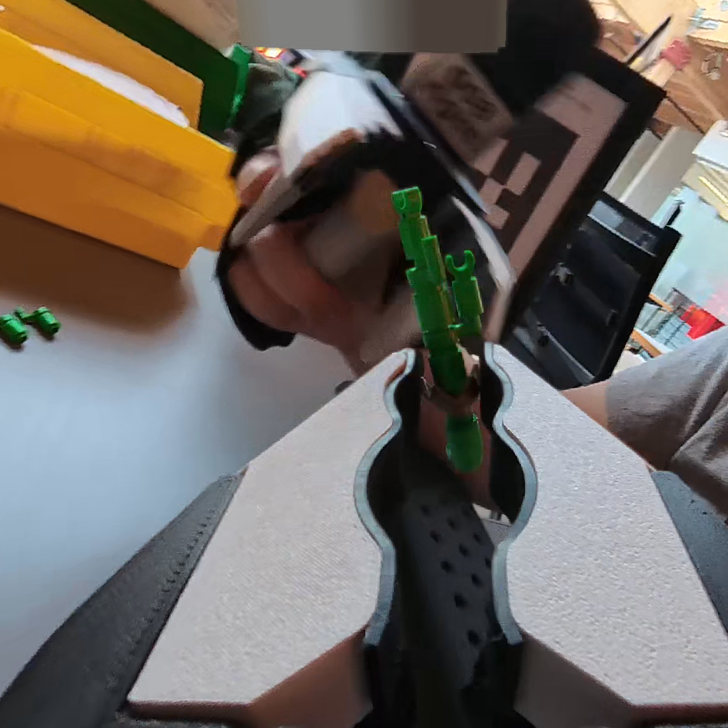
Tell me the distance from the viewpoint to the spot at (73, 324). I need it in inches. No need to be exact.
15 in
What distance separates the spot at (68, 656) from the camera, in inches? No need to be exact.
3 in
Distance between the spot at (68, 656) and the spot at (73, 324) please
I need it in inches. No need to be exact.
13 in
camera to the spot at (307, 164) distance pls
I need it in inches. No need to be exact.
7 in
